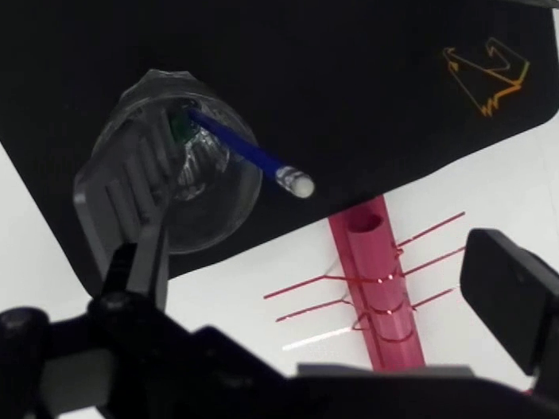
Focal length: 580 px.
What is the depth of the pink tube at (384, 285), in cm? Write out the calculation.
True span ≈ 4.4 cm
Edges: (350, 296), (406, 279)
Span in pixels = √((406 − 350)² + (296 − 279)²) = 59 px
Distance from the camera = focal length × true span / span in pixels = 580 × 4.4 / 59 = 43.3 cm
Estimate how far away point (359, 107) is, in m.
0.400
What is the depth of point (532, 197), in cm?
45.0
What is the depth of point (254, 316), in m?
0.457
